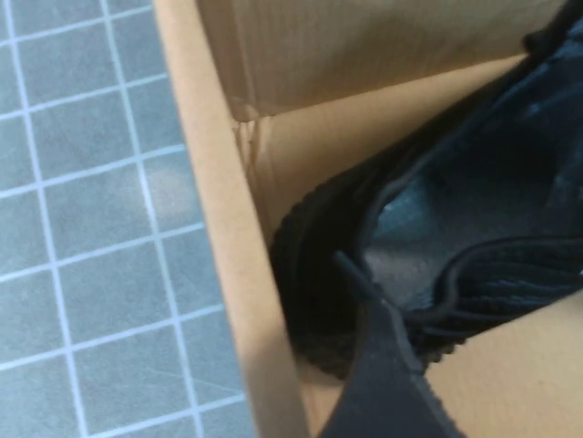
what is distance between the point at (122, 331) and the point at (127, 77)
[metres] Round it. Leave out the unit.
0.13
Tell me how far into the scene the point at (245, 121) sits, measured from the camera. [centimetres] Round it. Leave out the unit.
27
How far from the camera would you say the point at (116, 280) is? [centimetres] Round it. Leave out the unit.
26
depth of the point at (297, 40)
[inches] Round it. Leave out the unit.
8
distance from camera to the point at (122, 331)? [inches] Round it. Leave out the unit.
10
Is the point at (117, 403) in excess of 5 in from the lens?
Yes.
